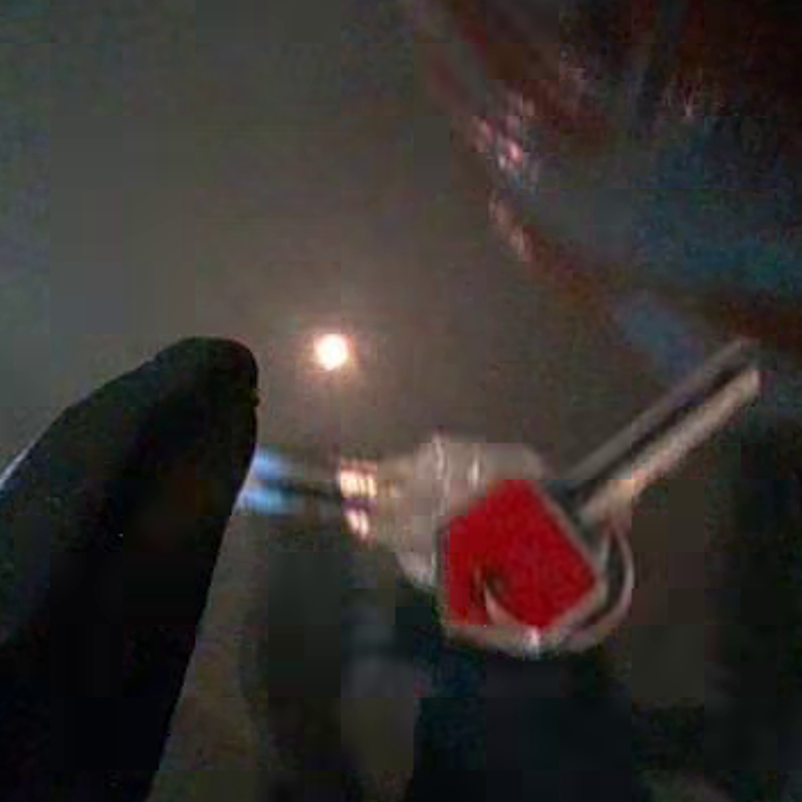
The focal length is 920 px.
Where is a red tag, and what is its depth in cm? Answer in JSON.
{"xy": [514, 548], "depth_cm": 11.6}
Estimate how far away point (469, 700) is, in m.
0.124
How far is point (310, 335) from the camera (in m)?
0.150
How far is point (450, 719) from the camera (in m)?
0.124
